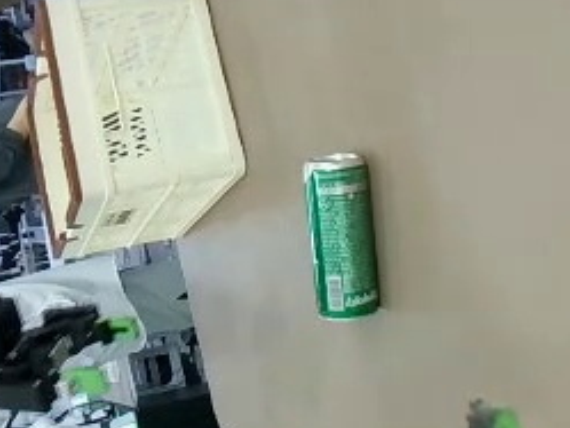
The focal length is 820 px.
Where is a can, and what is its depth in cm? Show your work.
Position in the image: (337, 179)
Opposite edges: (335, 156), (349, 318)
Size in the image = sqrt((349 - 335)**2 + (318 - 156)**2) = 163 px
Actual size ~ 13.7 cm
Distance from the camera = focal length * actual size / size in the image = 820 * 13.7 / 163 = 68.9 cm
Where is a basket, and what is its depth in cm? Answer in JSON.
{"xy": [138, 154], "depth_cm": 91.5}
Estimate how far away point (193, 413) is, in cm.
317.5
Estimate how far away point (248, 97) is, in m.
0.913
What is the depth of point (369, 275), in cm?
68.0
